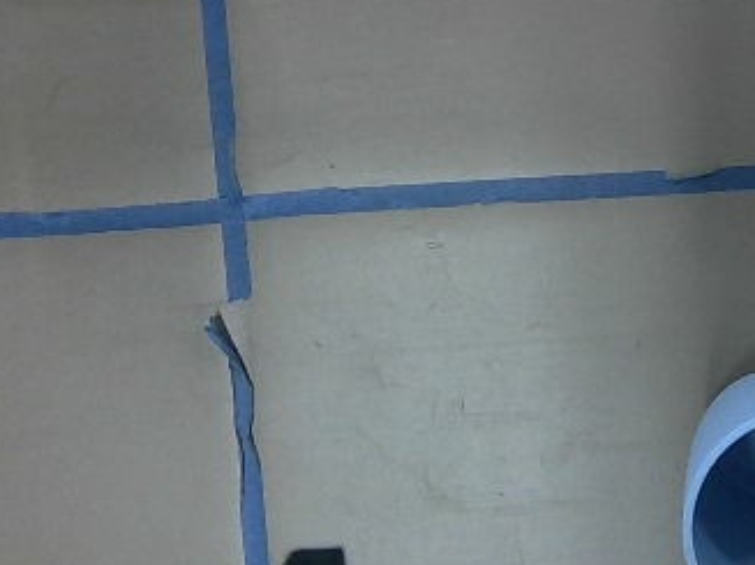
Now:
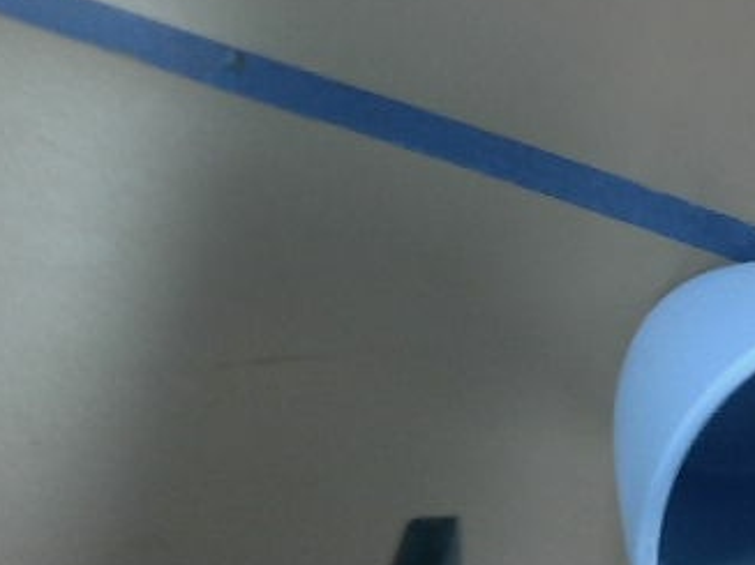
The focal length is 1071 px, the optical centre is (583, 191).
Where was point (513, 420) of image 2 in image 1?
out of view
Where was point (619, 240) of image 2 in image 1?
out of view
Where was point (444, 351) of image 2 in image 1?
out of view
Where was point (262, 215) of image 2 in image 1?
out of view
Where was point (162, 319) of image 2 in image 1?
out of view
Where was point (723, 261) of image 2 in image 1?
out of view
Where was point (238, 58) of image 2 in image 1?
out of view
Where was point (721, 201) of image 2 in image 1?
out of view
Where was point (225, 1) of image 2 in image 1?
out of view
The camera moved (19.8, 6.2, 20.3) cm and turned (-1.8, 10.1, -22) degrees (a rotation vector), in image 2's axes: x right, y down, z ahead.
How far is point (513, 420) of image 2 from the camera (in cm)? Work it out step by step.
Match in image 1: out of view, so can't triangulate
Depth ≈ 25.8 cm
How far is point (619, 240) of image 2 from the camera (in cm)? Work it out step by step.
Match in image 1: out of view, so can't triangulate
Depth ≈ 25.6 cm
